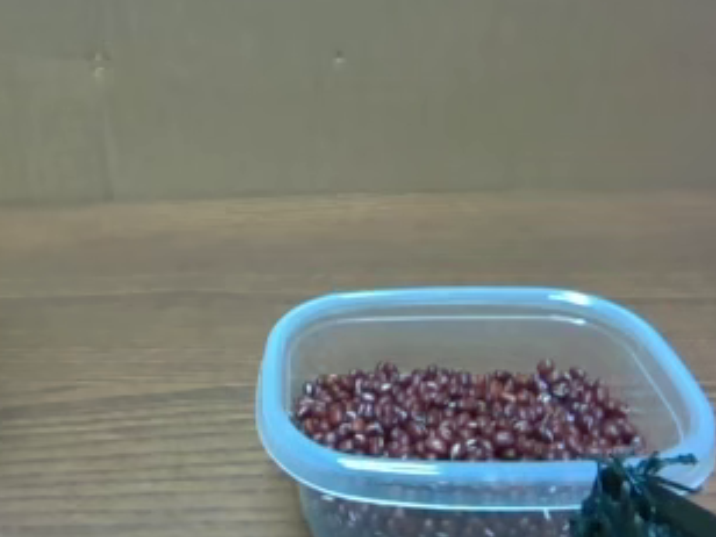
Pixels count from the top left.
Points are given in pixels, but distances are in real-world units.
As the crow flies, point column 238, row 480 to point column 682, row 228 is 381 mm.
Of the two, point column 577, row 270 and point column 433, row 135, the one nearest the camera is point column 577, row 270.
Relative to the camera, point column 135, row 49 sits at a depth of 566 mm.
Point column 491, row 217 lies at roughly 592 mm from the camera.
